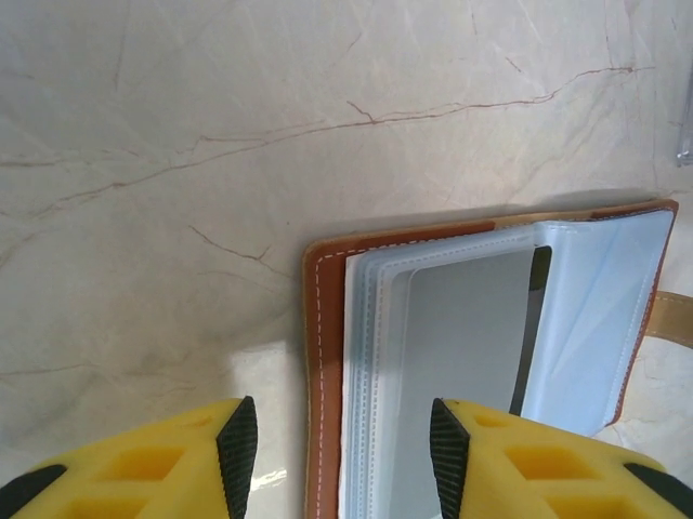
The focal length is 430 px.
the surface at column 539, row 385 z distance from camera:
5.7 inches.
the grey card located at column 460, row 330 z distance from camera:
4.5 inches.
the surface at column 415, row 413 z distance from camera:
4.5 inches.
the surface at column 437, row 265 z distance from camera:
4.1 inches.
the surface at column 505, row 305 z distance from camera:
4.8 inches.
